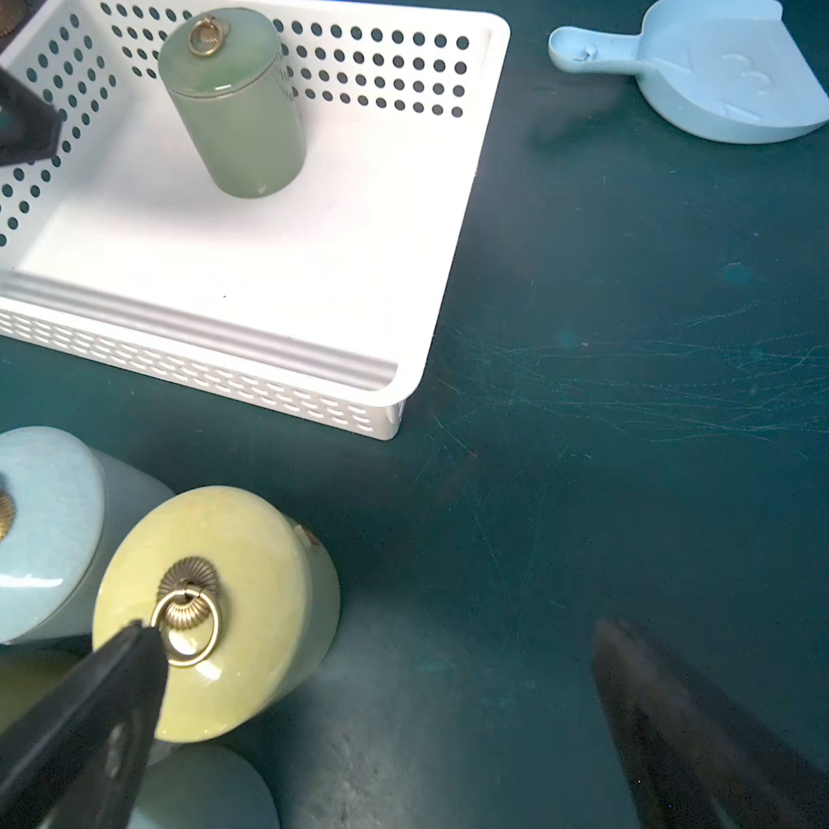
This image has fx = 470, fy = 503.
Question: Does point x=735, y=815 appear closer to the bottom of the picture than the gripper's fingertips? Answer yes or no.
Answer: yes

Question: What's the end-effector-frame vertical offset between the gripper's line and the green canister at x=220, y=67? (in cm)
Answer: up by 13.0 cm

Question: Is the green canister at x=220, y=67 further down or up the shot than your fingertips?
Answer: up

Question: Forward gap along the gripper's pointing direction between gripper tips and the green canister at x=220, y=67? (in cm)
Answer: roughly 28.1 cm

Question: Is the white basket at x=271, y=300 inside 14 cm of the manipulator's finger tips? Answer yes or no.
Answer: no

